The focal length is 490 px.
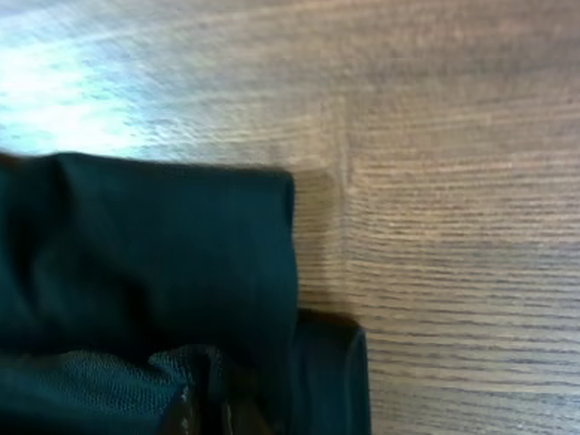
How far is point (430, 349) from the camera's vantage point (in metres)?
0.172

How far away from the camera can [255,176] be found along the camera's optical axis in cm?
17.3

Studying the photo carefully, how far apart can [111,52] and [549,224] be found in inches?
6.38

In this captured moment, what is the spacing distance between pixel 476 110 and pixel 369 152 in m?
0.033

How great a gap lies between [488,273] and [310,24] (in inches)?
3.87

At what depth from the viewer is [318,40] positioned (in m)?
0.162

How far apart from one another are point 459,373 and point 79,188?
15.8 cm

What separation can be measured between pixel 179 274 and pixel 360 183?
7.5 cm

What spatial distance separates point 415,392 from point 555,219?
7.3cm

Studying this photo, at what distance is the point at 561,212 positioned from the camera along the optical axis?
0.155 m

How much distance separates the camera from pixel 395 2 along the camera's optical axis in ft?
0.508

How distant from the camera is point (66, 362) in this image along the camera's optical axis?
0.616 ft

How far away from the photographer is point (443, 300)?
16.7 centimetres

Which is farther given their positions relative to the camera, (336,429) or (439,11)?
(336,429)

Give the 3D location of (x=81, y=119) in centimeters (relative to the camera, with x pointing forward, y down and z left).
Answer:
(18.9, -4.0, 8.5)

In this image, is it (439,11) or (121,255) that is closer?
(439,11)

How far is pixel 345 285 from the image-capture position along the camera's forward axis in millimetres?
175

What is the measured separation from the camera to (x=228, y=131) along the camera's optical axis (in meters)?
0.175

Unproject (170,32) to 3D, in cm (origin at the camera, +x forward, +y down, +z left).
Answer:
(17.3, -6.8, 4.4)

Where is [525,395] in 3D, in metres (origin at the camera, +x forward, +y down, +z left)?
(0.167, 0.058, -0.076)
